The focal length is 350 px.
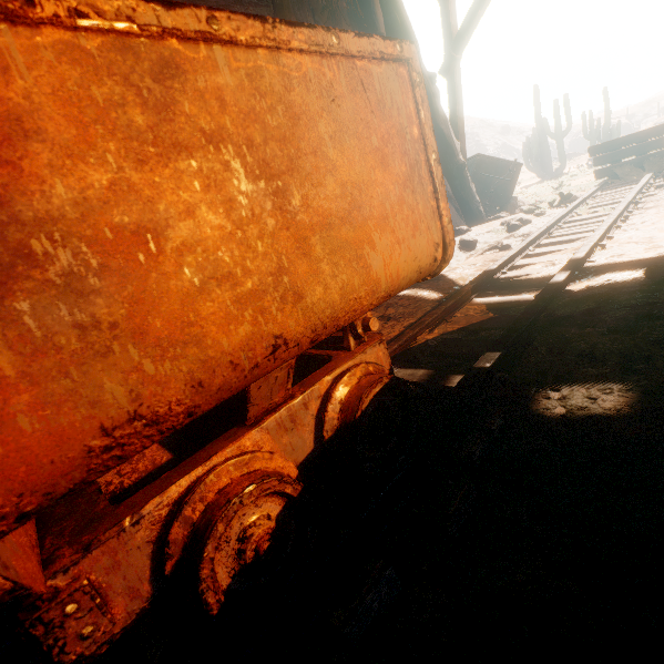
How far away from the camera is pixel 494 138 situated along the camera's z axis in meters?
51.1

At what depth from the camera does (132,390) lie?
1.99 ft

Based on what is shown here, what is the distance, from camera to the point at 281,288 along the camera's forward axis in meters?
0.82

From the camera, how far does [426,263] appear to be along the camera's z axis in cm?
126

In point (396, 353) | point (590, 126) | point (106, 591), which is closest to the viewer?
point (106, 591)

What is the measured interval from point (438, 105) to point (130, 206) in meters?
6.77

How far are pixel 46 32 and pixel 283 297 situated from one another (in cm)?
56

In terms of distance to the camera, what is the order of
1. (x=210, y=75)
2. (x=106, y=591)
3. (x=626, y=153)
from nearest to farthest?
(x=210, y=75), (x=106, y=591), (x=626, y=153)

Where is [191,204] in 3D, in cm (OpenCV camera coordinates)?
(-27, -24, 68)

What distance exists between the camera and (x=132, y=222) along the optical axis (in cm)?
61

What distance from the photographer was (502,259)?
12.2 ft

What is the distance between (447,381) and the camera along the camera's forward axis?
197 cm

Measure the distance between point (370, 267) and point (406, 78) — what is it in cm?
65

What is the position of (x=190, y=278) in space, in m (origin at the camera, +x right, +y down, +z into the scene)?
(-0.27, -0.10, 0.67)

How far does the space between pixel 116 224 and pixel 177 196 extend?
4.8 inches

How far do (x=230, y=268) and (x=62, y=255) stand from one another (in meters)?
0.28

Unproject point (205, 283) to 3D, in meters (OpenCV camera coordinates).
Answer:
(-0.25, -0.10, 0.70)

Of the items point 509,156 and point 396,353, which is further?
point 509,156

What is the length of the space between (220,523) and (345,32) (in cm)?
127

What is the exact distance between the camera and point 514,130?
2131 inches

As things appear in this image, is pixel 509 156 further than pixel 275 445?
Yes

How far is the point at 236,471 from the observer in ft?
3.10

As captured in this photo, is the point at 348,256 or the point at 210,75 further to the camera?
the point at 348,256
